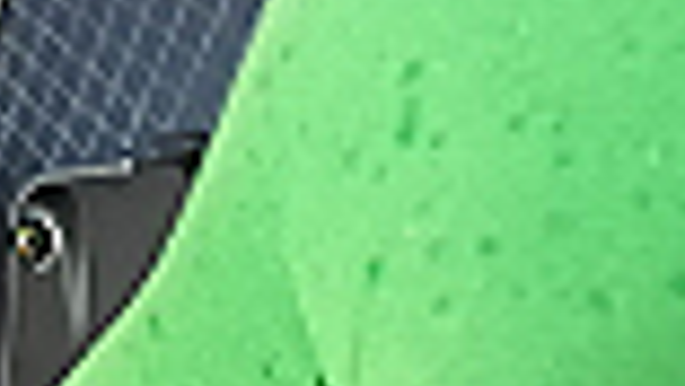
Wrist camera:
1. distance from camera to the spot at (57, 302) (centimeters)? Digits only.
67.3
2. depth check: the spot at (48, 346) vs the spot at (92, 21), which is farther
spot at (92, 21)
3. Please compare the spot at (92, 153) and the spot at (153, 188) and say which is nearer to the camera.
spot at (153, 188)
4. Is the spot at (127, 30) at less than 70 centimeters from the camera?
No
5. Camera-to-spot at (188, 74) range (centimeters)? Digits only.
93.7
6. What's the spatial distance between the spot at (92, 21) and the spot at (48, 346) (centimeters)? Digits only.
50.1
